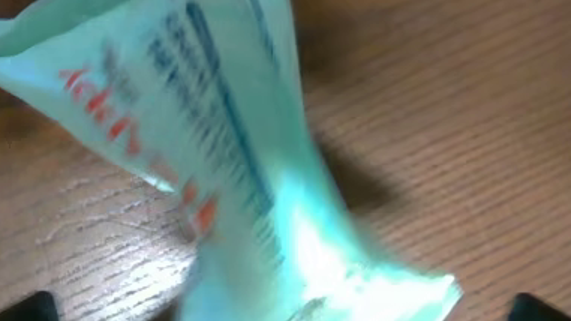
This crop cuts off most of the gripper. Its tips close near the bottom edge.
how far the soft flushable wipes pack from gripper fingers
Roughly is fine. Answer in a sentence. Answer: Right now, the soft flushable wipes pack is 61 millimetres from the gripper tips.
